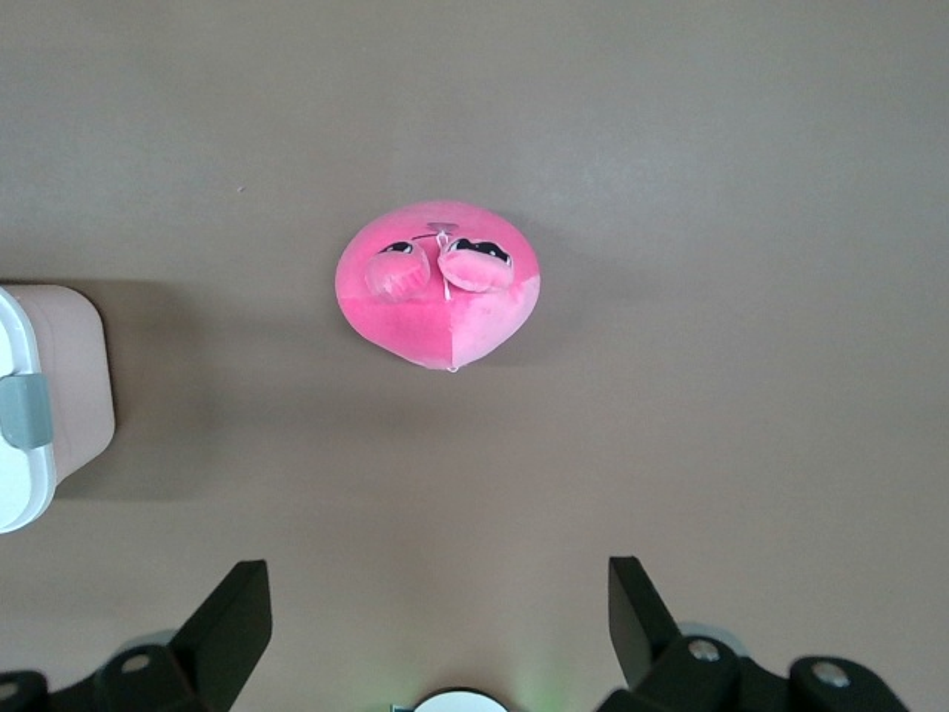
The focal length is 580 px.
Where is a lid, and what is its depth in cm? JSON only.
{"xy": [27, 473], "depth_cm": 49.9}
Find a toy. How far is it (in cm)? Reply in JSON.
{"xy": [436, 278], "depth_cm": 44.8}
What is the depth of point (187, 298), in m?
0.617
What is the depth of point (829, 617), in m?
0.675
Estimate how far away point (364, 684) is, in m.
0.716
